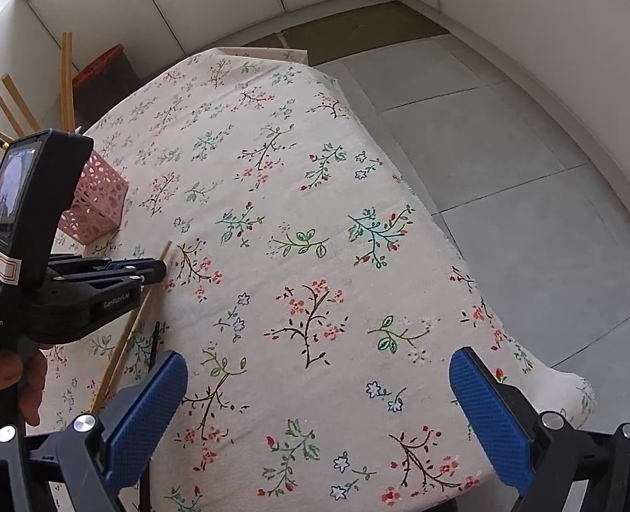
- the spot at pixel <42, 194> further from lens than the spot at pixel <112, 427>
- Yes.
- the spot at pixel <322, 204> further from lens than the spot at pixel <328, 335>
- Yes.
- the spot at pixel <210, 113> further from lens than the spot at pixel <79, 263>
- Yes.
